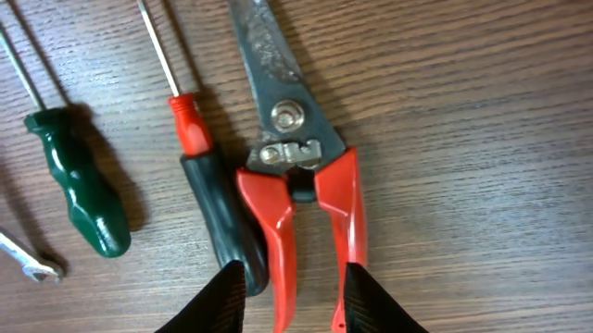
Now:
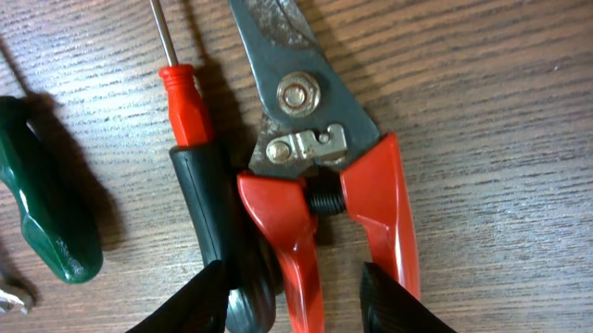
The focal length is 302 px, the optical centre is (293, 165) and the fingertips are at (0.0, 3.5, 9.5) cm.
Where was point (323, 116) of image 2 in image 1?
[305, 132]
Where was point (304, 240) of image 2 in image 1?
[285, 221]
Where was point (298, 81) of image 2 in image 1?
[288, 109]
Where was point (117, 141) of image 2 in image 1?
[145, 145]
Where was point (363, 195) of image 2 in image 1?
[330, 191]
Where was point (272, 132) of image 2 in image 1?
[266, 140]
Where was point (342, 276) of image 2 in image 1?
[314, 246]
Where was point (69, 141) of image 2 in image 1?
[104, 144]
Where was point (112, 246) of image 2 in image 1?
[137, 228]
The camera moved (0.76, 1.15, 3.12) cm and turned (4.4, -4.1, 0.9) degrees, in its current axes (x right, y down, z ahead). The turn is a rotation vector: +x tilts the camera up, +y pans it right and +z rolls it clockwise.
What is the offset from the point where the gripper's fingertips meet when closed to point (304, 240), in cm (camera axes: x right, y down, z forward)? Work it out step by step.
Same point in image 1: (285, 221)
Lens distortion: small
With the camera's turn undone = (285, 221) rotated by (-4.4, 4.1, -0.9) degrees = (308, 245)
Disparity in y = 245 - 240 = 5 px, too small to triangulate
Depth by eye ≈ 9.3 cm
Right of the camera = (x - centre x) * depth / focal length = (304 - 293) * 9.3 / 302 = 0.3 cm
Down from the camera = (y - centre y) * depth / focal length = (240 - 165) * 9.3 / 302 = 2.3 cm
Offset = (right, down, depth) - fingertips = (0.3, 2.3, 9.3) - (0.0, 3.5, 9.5) = (0.3, -1.2, -0.2) cm
If I closed now, would that point be between the fingertips? maybe
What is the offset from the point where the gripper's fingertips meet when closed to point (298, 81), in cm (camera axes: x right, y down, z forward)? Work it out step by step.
Same point in image 1: (288, 109)
Lens distortion: small
With the camera's turn undone = (288, 109) rotated by (-4.4, 4.1, -0.9) degrees = (309, 133)
Disparity in y = 133 - 81 = 52 px
Pixels from centre = 133 - 165 = -32 px
Depth = (focal length * move down - pixels from centre * move ahead) / disparity = (302 * 1.15 - (-32) * 3.12) / 52 = (347.3 - (-99.84)) / 52 = 447.14 / 52 = 8.6 cm
Right of the camera = (x - centre x) * depth / focal length = (298 - 293) * 8.6 / 302 = 0.1 cm
Down from the camera = (y - centre y) * depth / focal length = (81 - 165) * 8.6 / 302 = -2.4 cm
Offset = (right, down, depth) - fingertips = (0.1, -2.4, 8.6) - (0.0, 3.5, 9.5) = (0.1, -5.9, -0.9) cm
If I closed now, would that point be between the fingertips? no
